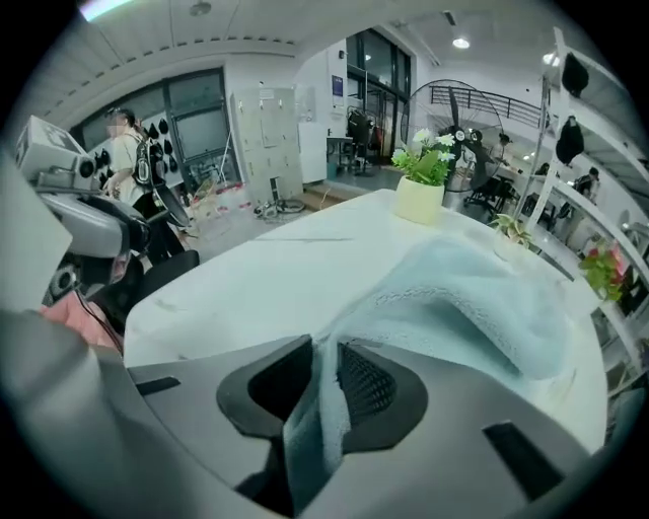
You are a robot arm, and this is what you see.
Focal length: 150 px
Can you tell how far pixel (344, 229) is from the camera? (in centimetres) 26.0 centimetres
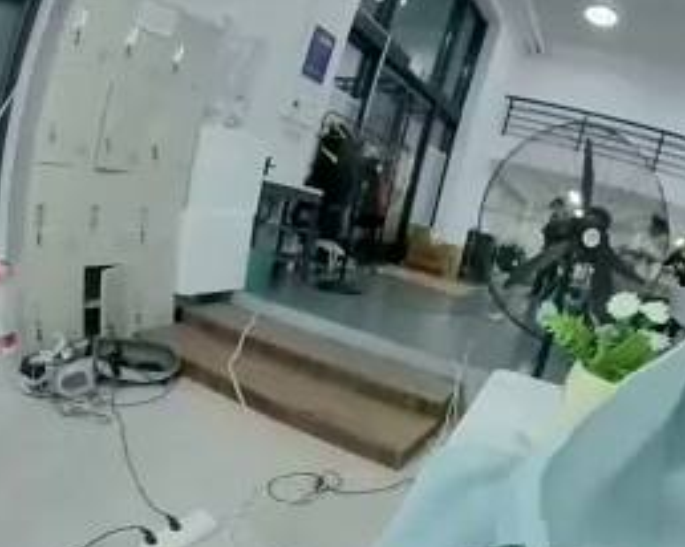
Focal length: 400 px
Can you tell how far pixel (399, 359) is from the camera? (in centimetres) 222.5 centimetres
